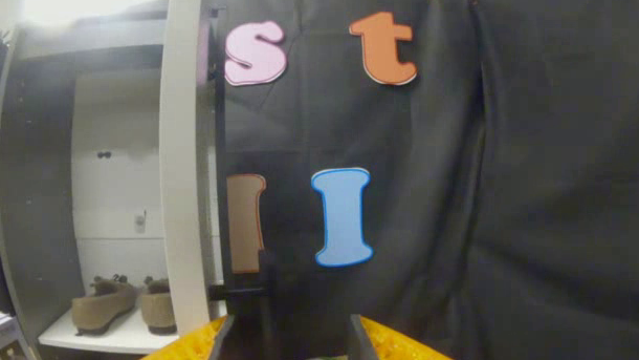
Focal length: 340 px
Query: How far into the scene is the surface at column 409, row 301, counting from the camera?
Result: Somewhere near 101.3 cm.
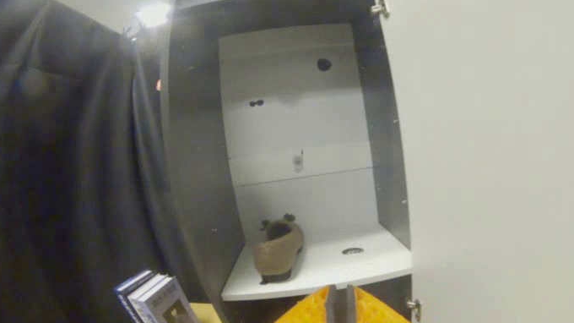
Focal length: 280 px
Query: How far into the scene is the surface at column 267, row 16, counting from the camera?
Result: Somewhere near 53.8 cm.
